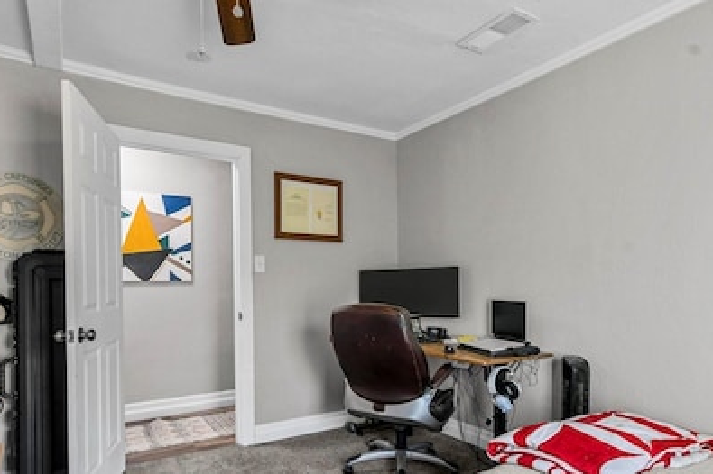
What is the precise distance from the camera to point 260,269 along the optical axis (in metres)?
3.26

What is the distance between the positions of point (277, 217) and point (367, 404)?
4.78 ft

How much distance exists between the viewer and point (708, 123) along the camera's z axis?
7.25 feet

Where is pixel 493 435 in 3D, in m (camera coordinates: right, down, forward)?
(0.81, 1.20, 2.83)

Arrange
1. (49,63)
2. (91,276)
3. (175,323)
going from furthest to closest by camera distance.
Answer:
(175,323)
(49,63)
(91,276)

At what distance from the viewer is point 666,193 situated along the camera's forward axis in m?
2.32

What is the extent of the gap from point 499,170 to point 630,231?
92cm

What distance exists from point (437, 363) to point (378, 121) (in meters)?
1.85

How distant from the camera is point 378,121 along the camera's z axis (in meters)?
3.74

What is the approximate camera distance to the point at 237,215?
319 cm

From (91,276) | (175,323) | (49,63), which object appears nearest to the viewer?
(91,276)

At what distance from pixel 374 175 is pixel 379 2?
69.0 inches

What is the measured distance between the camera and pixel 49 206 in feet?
8.21

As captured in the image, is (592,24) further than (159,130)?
No

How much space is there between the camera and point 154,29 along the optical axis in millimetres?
2355

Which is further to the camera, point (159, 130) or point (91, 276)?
point (159, 130)

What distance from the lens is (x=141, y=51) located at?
2.56m

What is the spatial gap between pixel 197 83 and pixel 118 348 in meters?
1.65

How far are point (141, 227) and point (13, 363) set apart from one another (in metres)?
1.73

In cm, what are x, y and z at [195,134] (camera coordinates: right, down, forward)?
(-104, -65, 307)

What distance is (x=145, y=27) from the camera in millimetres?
2337

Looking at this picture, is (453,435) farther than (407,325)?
Yes

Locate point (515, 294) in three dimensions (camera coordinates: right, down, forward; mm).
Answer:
(957, 366, 2974)
